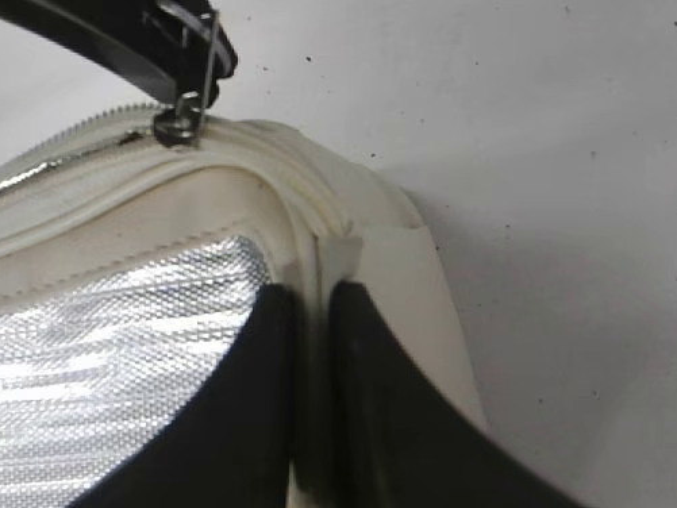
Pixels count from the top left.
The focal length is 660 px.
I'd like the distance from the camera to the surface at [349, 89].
25.4 centimetres.
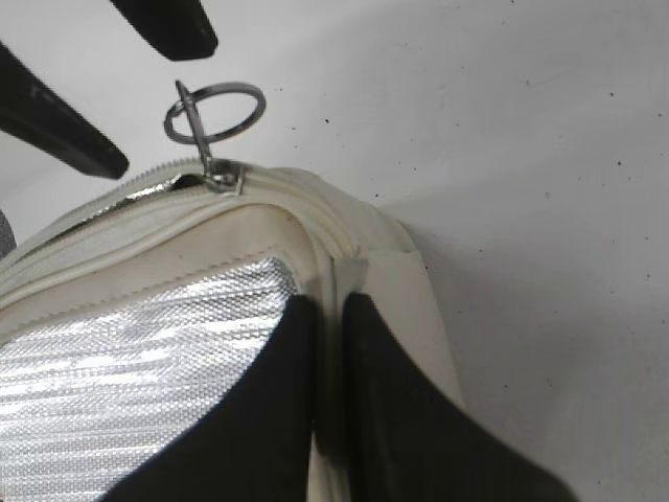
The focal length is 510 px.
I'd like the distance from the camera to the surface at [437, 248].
24.3 centimetres.
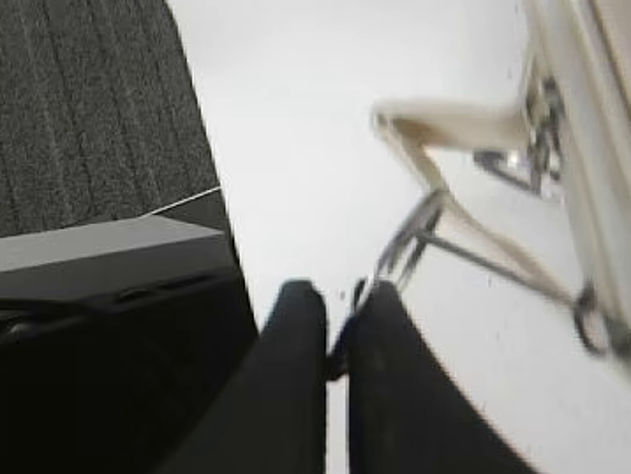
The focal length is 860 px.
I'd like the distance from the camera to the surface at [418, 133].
27.5 centimetres.
